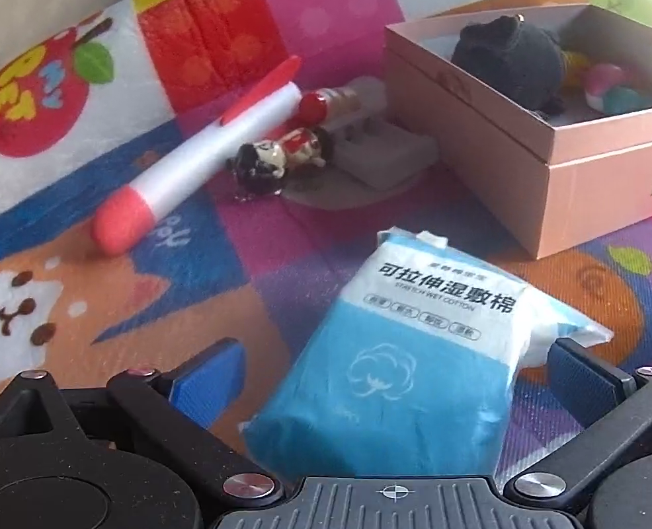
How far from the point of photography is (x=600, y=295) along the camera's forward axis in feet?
0.634

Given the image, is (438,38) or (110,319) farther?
(438,38)

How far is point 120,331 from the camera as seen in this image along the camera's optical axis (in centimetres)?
22.3

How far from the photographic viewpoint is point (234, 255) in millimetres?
256

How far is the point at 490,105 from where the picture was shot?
0.216 metres

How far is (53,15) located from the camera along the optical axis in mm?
758

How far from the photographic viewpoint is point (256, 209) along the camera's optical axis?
286mm

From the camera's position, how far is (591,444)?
0.229 feet

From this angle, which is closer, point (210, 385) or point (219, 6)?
point (210, 385)

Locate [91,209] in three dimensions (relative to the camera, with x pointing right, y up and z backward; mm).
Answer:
(-166, 35, -320)

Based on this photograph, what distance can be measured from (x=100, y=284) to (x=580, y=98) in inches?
13.87

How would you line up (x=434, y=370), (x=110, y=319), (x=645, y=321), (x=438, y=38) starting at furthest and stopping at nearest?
(x=438, y=38)
(x=110, y=319)
(x=645, y=321)
(x=434, y=370)

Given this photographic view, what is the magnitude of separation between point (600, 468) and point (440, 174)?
23.8cm

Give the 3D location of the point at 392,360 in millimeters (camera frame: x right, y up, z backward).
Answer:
(16, -24, -122)

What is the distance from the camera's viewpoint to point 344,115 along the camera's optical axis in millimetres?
328

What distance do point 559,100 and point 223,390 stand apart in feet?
1.047

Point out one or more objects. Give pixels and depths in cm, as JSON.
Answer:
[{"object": "small red-and-black figurine", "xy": [280, 158], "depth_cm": 29.0}]

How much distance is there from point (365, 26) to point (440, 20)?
0.064m
